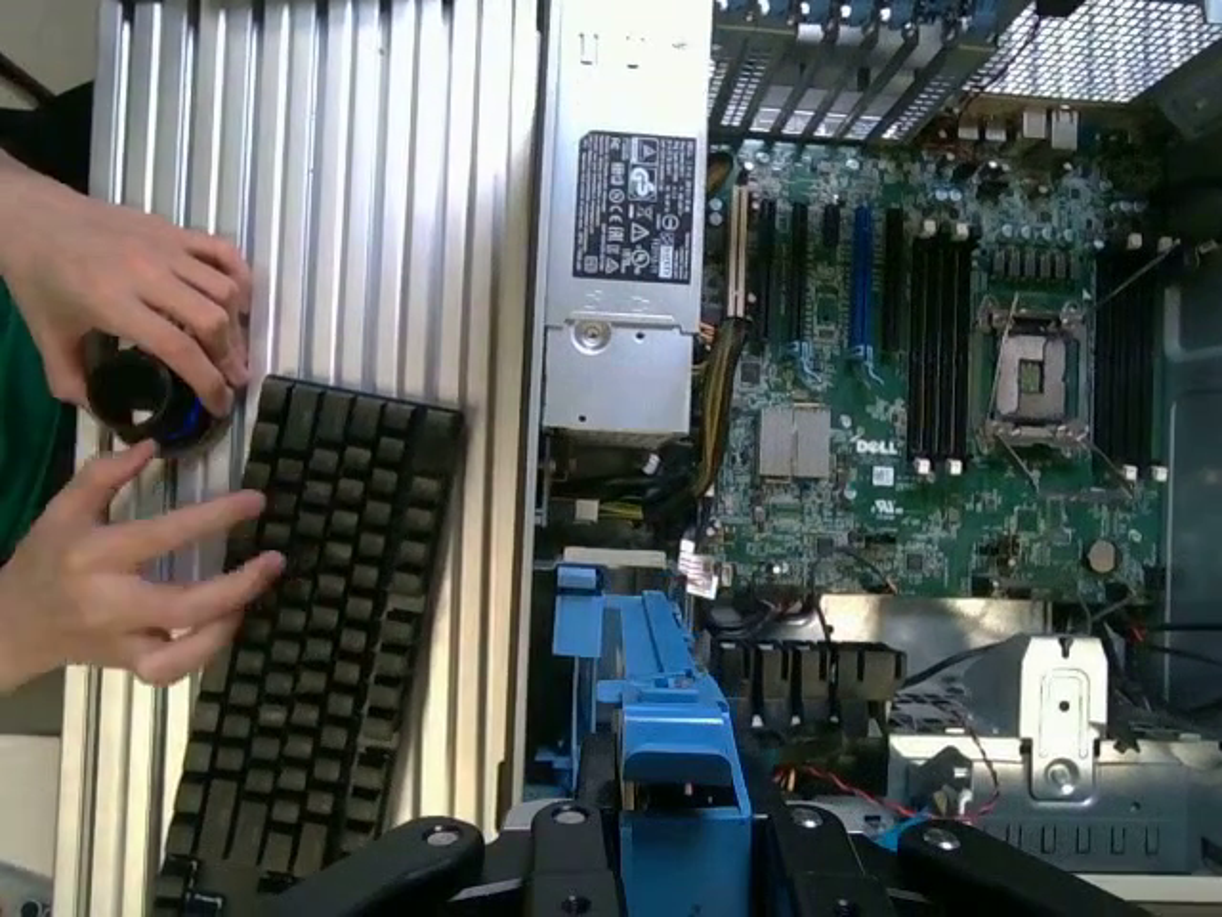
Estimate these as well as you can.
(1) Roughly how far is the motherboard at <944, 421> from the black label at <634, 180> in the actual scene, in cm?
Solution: Close to 27.2 cm.
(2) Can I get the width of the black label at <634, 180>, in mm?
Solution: It's about 50 mm across.
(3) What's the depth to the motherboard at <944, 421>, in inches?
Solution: Around 18.9 in.
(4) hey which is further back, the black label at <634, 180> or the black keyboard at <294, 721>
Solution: That's the black keyboard.
